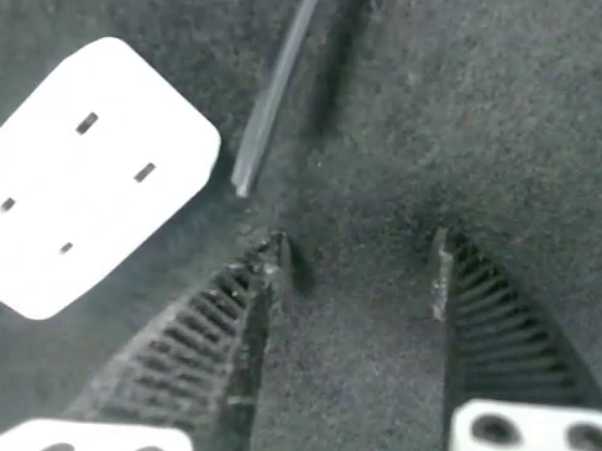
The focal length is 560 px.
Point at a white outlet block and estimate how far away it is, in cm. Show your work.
Pixel: (104, 152)
Edges: (1, 126), (131, 251)
Size in pixels = √((131 − 1)² + (251 − 126)²) = 180 px
Physical size ≈ 3.5 cm
Depth = focal length × physical size / size in pixels = 560 × 3.5 / 180 = 10.9 cm
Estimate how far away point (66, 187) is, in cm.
11.4
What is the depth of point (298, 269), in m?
0.13
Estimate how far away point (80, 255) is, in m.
0.12
